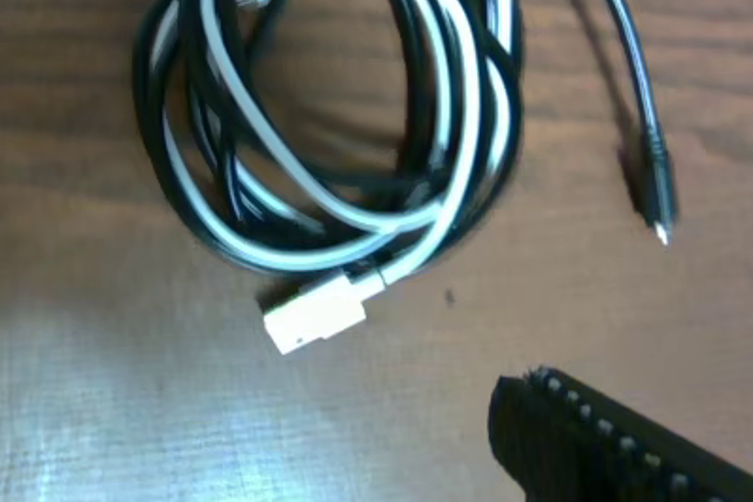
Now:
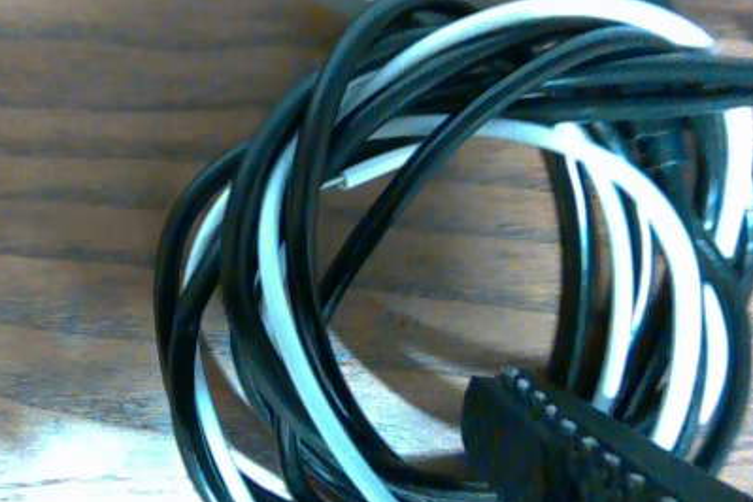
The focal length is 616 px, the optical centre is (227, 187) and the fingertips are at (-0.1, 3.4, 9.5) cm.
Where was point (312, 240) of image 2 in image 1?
[234, 16]
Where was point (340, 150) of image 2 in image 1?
out of view
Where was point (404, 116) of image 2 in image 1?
out of view
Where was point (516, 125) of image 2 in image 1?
out of view
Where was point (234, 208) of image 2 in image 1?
[183, 3]
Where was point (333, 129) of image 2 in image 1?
out of view
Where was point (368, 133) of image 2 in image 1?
out of view
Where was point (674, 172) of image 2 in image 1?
out of view
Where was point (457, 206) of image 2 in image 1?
[332, 37]
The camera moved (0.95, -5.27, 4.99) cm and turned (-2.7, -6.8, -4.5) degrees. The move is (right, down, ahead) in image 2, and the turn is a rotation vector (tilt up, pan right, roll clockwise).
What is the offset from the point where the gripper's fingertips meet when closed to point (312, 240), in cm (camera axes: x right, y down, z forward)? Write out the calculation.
In image 1: (234, 16)
Lens distortion: small
Without the rotation = (234, 16) rotated by (2.7, 6.8, 4.5) degrees = (323, -14)
Parallax in y = -14 − 240 = -254 px
Pixels from centre = -14 − 187 = -201 px
Depth = (focal length × move down − pixels from centre × move ahead) / parallax = (616 × (-5.27) − (-201) × 4.99) / (-254) = (-3246.32 − (-1002.99)) / (-254) = -2243.33 / (-254) = 8.8 cm
Right of the camera = (x − centre x) × depth / focal length = (312 − 227) × 8.8 / 616 = 1.2 cm
Down from the camera = (y − centre y) × depth / focal length = (240 − 187) × 8.8 / 616 = 0.8 cm
Offset = (right, down, depth) − fingertips = (1.2, 0.8, 8.8) − (-0.1, 3.4, 9.5) = (1.3, -2.6, -0.7) cm
Between the fingers? no
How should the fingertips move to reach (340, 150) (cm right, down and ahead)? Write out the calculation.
In image 1: out of view, so can't triangulate
Depth ≈ 8.8 cm
Right of the camera = (x − centre x) × depth / focal length = (340 − 227) × 8.8 / 616 = 1.6 cm
Down from the camera = (y − centre y) × depth / focal length = (150 − 187) × 8.8 / 616 = -0.5 cm
Offset = (right, down, depth) − fingertips = (1.6, -0.5, 8.8) − (-0.1, 3.4, 9.5) = (1.7, -3.9, -0.7) cm
Between the fingers? no
